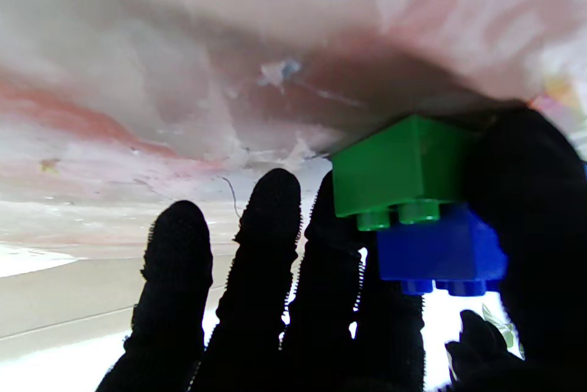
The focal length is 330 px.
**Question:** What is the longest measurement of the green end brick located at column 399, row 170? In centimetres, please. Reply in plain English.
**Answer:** Estimated 3.4 cm.

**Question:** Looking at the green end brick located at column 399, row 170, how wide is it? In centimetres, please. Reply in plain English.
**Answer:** Probably around 2.4 cm.

